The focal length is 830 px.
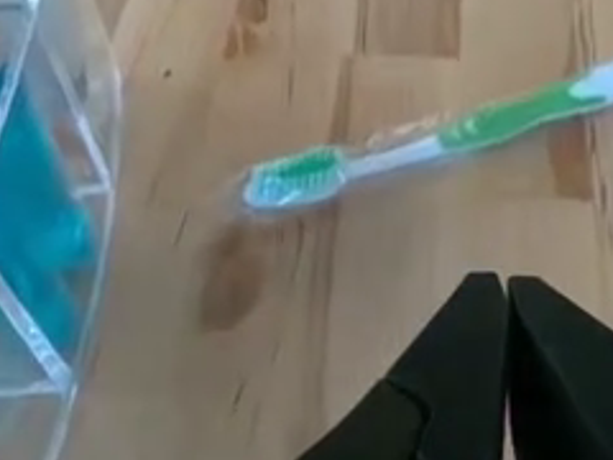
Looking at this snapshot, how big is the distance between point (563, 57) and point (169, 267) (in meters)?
0.160

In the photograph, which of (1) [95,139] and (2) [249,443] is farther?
(1) [95,139]

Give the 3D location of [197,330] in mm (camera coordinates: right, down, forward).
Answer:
(-31, 29, 250)

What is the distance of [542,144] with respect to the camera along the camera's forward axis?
27.5cm

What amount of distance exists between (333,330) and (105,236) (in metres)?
0.081

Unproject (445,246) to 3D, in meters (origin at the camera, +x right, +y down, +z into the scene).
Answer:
(0.044, 0.005, 0.256)

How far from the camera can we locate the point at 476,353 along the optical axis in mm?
80

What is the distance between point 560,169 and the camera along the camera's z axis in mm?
268

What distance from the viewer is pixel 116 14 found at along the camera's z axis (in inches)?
13.16

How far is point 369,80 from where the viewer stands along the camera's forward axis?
30.0 centimetres

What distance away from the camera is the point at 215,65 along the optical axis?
1.027 feet

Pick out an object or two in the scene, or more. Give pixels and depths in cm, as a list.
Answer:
- table (468, 231): 25.9 cm

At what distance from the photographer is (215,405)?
0.774 feet

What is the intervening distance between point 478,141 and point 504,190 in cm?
2.0

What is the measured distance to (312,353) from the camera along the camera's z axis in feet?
0.791

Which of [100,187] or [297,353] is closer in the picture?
[297,353]

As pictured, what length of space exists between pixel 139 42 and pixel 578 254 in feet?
0.600

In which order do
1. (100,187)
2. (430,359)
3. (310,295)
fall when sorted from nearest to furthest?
(430,359)
(310,295)
(100,187)
